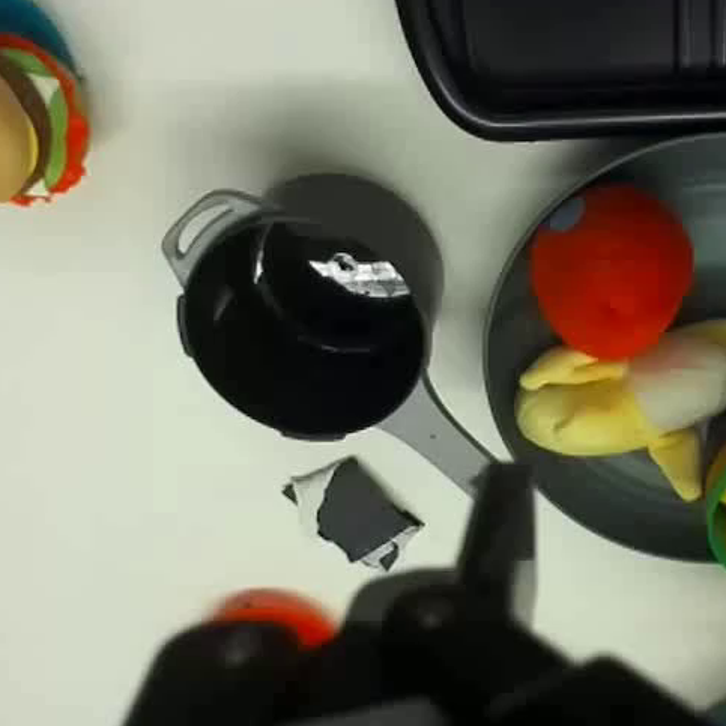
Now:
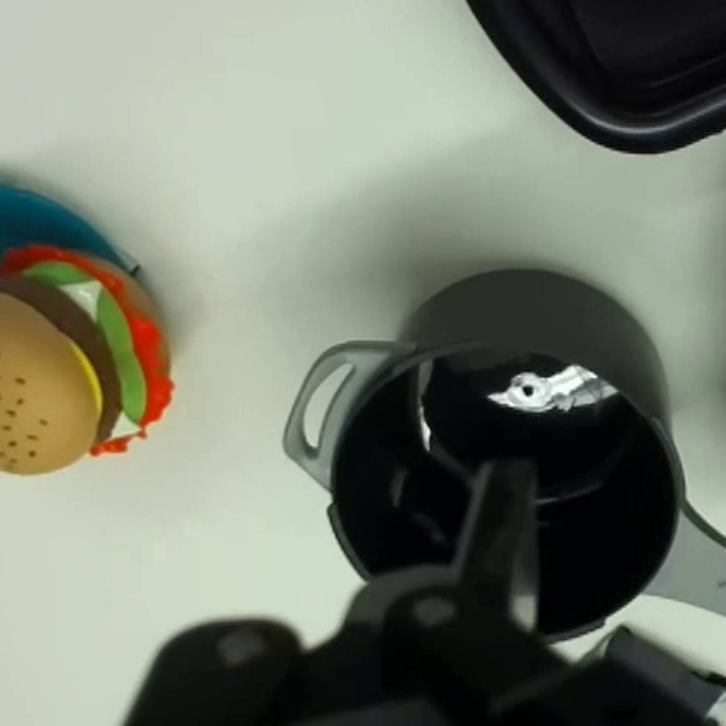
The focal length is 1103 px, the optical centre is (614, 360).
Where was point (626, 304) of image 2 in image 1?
[433, 233]
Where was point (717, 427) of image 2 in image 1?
[465, 336]
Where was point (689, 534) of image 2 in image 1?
[420, 396]
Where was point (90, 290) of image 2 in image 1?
[50, 84]
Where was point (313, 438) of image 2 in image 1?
[184, 246]
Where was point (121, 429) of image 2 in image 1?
[35, 189]
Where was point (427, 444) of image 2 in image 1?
[256, 279]
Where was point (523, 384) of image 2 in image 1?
[342, 260]
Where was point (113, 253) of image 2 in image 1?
[69, 60]
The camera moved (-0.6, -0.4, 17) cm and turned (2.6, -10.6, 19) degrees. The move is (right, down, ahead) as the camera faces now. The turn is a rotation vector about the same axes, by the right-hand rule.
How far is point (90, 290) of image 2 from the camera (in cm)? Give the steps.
Match in image 1: (50, 84)
Lens distortion: small
With the camera's turn undone = (50, 84) rotated by (-2.6, 10.6, -19) degrees = (242, 304)
Disparity in x = 242 - 90 = 152 px
Pixels from centre = 242 - 614 = -372 px
Depth = (focal length × move right - pixels from centre × move ahead) / disparity = (1103 × (-0.6) - (-372) × 17) / 152 = (-661.8 - (-6324)) / 152 = 5662.2 / 152 = 37.3 cm
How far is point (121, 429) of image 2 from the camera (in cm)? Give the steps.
Match in image 1: (35, 189)
Lens distortion: small
With the camera's turn undone = (35, 189) rotated by (-2.6, 10.6, -19) degrees = (259, 400)
Disparity in x = 259 - 121 = 138 px
Pixels from centre = 259 - 614 = -355 px
Depth = (focal length × move right - pixels from centre × move ahead) / disparity = (1103 × (-0.6) - (-355) × 17) / 138 = (-661.8 - (-6035)) / 138 = 5373.2 / 138 = 38.9 cm
